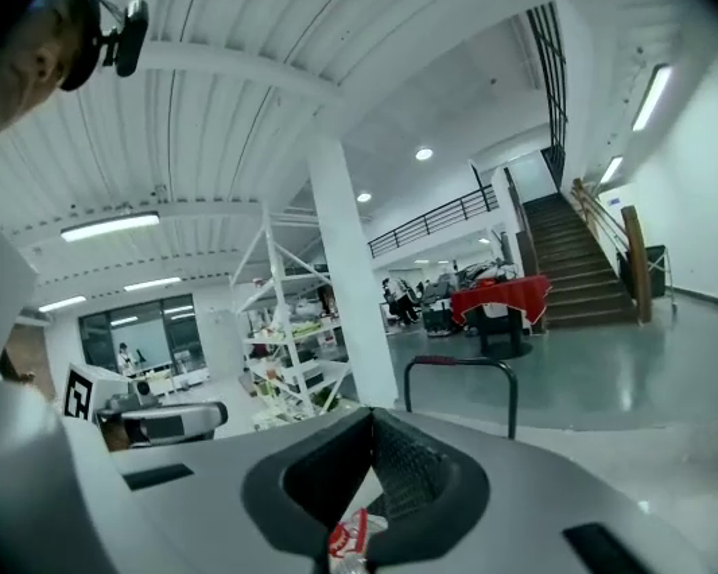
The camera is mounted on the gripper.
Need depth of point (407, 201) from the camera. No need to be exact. 7.9m from the camera.
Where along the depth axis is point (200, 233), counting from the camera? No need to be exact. Roughly 3.0m from the viewpoint.
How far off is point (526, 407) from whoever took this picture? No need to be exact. 0.9m.
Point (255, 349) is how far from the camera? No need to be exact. 5.5m or so.
